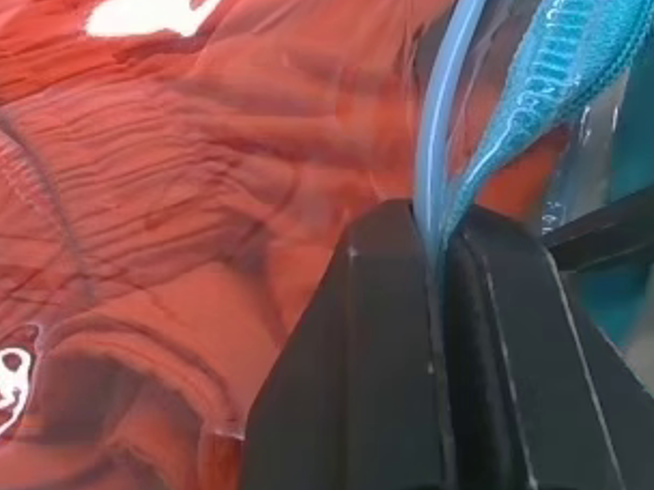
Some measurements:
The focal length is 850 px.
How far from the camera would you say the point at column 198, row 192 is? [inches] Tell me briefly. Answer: It's roughly 5.9 in from the lens.
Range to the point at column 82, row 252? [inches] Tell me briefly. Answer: Approximately 5.7 in.
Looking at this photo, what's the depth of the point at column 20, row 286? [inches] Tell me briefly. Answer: 5.7 in, roughly.
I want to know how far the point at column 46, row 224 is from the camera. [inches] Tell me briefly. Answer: Somewhere near 5.7 in.
